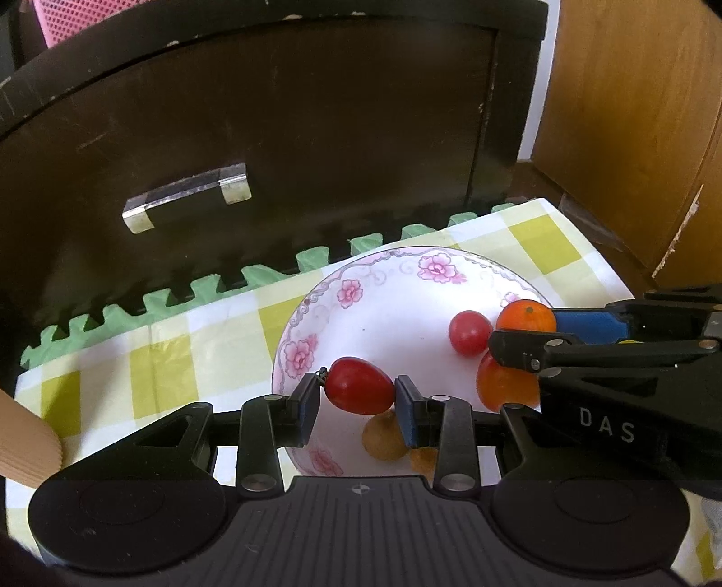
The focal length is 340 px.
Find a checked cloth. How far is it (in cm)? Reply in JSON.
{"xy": [533, 244], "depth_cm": 27.5}
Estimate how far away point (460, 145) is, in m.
0.24
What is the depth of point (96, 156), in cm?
15.4
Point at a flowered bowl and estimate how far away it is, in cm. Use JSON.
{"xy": [361, 289], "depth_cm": 22.7}
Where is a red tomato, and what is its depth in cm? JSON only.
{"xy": [359, 392], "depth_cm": 14.3}
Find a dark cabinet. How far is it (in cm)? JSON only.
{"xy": [280, 136], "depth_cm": 19.8}
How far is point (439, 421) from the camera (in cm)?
10.3
